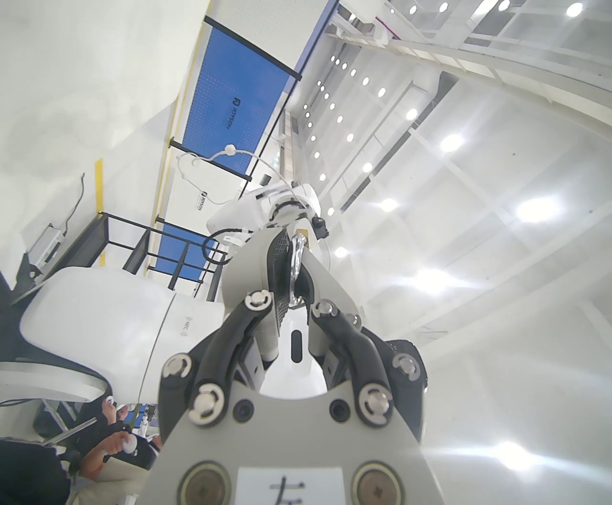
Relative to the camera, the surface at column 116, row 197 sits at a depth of two hundred seventeen centimetres.
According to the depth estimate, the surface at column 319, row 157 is one thousand one hundred fifty-nine centimetres from the camera.
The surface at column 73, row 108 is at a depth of twenty centimetres.
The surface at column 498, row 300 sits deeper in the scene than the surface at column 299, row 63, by two hundred ninety-four centimetres.
